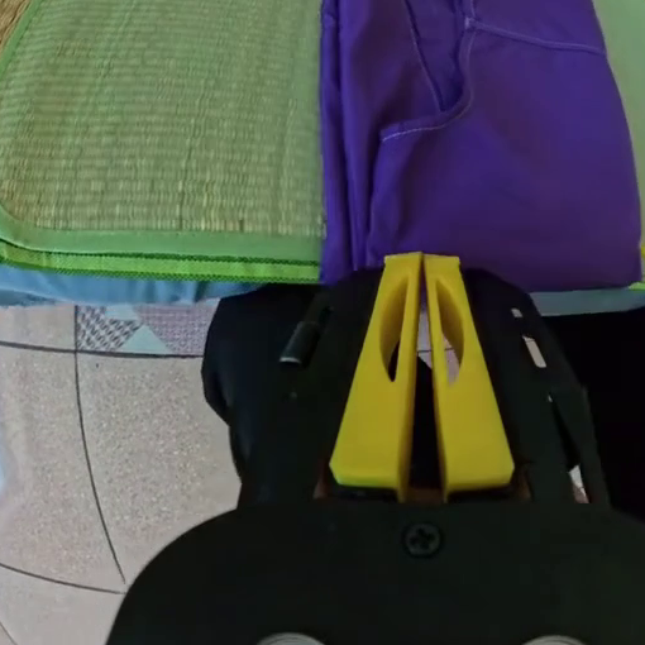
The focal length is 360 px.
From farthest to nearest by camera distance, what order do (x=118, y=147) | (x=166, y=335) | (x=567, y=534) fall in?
(x=166, y=335), (x=118, y=147), (x=567, y=534)

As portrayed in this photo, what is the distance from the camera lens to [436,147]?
0.236 metres

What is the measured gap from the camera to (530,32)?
25.6 cm

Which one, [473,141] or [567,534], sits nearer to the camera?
[567,534]

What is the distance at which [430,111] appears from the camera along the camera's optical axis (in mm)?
245

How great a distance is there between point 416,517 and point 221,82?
0.285 meters

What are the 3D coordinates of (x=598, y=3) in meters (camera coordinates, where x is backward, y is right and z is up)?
(-0.338, 0.481, 0.606)

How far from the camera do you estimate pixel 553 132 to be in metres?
0.259

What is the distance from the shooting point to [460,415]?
2.80 inches

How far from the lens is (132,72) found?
0.688 feet

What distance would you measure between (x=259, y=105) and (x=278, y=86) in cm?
2.3

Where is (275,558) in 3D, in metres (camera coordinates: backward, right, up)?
(-0.054, -0.010, -0.039)

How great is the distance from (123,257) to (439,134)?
24.4cm

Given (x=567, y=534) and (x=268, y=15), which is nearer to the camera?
(x=567, y=534)

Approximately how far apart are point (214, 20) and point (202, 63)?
0.047 metres

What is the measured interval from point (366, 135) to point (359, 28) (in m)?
0.107

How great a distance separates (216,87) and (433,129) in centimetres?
16.9

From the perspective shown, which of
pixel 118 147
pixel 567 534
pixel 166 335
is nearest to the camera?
pixel 567 534

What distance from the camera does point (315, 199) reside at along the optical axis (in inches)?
9.50

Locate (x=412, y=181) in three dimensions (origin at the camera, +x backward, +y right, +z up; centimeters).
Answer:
(-23.3, 6.2, 10.1)

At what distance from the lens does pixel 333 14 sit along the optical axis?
23.4 cm

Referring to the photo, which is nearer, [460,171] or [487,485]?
[487,485]

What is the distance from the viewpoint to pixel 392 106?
23.7 centimetres
